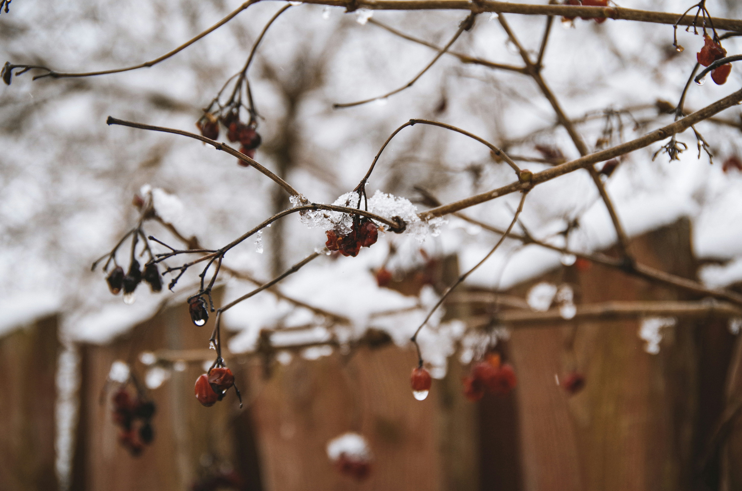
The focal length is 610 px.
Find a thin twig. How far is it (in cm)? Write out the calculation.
Pixel: (411, 82)
Opposite edges: (335, 107), (475, 14)
Size in pixels = √((475 - 335)² + (107 - 14)²) = 168 px
Actual size ≈ 7.1 cm
Distance from the camera = focal length × actual size / size in pixels = 610 × 7.1 / 168 = 25.8 cm
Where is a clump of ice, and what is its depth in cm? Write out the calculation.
Pixel: (375, 207)
Opposite edges: (292, 204), (445, 220)
Size in pixels = √((445 - 292)² + (220 - 204)²) = 154 px
Actual size ≈ 5.5 cm
Distance from the camera = focal length × actual size / size in pixels = 610 × 5.5 / 154 = 21.8 cm
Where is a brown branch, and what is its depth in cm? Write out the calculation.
Pixel: (212, 144)
Opposite edges: (110, 116), (300, 194)
Size in pixels = √((300 - 110)² + (194 - 116)²) = 205 px
Actual size ≈ 6.8 cm
Distance from the camera = focal length × actual size / size in pixels = 610 × 6.8 / 205 = 20.2 cm
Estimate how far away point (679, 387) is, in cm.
39.6
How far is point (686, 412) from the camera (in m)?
0.39
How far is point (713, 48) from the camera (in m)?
0.24
